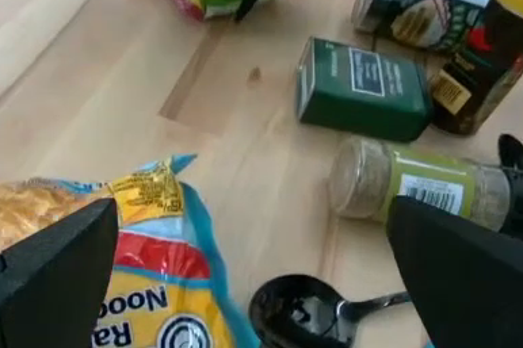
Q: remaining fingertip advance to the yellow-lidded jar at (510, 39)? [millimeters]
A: 159
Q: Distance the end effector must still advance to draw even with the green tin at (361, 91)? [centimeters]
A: 17.5
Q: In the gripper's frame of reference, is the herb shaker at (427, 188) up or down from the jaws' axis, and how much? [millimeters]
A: 45 down
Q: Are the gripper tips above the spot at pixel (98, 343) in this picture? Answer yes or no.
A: yes
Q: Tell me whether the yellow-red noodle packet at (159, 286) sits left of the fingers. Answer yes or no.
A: yes
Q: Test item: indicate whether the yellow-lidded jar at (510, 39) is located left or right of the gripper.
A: right
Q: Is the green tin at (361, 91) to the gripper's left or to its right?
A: right
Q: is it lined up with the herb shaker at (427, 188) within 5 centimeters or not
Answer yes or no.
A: no
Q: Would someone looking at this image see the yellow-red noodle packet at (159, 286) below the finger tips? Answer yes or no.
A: yes
